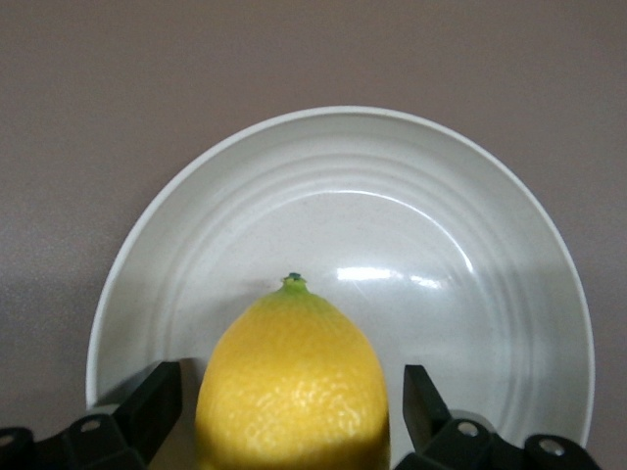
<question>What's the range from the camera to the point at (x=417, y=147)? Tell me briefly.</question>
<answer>In camera coordinates, the point at (x=417, y=147) has a depth of 16.3 centimetres.</answer>
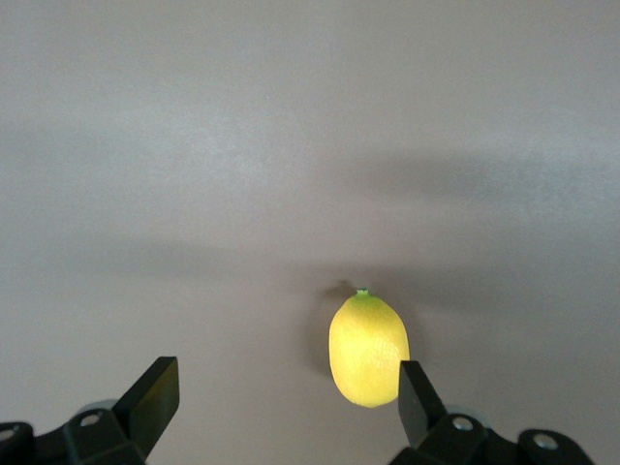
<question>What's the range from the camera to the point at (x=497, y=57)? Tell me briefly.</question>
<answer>In camera coordinates, the point at (x=497, y=57) has a depth of 28.0 centimetres.</answer>
